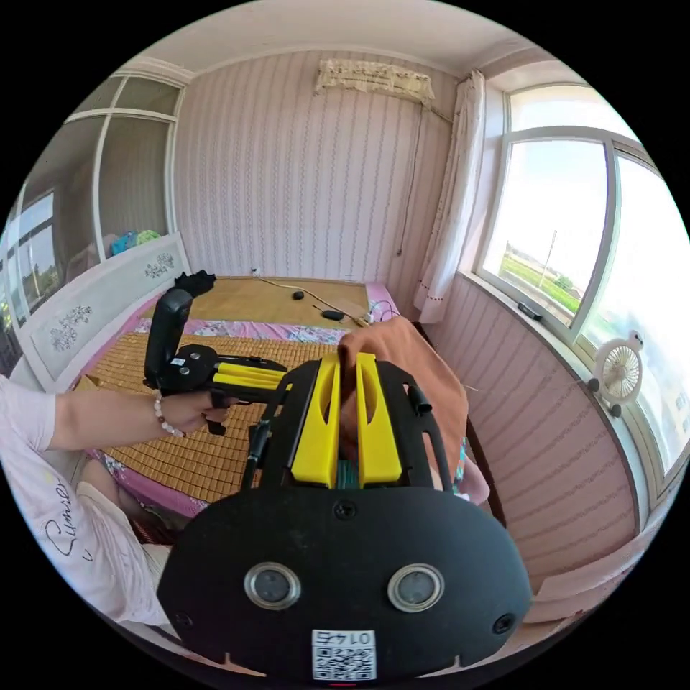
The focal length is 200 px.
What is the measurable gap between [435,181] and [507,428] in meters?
2.082

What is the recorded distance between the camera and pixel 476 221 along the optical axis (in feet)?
4.035

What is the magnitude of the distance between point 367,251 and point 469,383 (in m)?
1.529

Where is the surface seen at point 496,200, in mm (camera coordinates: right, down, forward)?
(1200, -1230, 1070)

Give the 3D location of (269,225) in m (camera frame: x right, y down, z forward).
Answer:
(-0.767, -1.239, 1.653)

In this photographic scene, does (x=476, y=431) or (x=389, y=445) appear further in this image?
(x=476, y=431)

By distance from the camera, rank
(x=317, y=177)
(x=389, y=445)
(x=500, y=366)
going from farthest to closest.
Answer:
(x=317, y=177) > (x=500, y=366) > (x=389, y=445)

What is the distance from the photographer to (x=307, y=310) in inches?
56.69

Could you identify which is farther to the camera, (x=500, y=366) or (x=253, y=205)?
(x=253, y=205)

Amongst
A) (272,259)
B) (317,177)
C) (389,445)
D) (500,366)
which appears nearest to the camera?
(389,445)

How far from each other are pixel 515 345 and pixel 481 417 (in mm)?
570

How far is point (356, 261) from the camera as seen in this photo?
6.345 feet

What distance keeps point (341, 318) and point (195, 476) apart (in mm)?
1199

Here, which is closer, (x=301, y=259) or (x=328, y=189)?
(x=328, y=189)

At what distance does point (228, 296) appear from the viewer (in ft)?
5.020

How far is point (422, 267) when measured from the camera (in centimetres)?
189.0

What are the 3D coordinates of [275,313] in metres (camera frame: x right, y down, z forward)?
(-0.513, -0.276, 1.362)

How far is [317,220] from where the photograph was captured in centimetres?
166.0

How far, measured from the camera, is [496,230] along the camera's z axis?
47.07 inches

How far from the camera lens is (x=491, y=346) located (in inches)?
45.88

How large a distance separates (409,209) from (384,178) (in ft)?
1.226

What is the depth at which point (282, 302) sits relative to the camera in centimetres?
150.9

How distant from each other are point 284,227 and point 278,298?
783mm
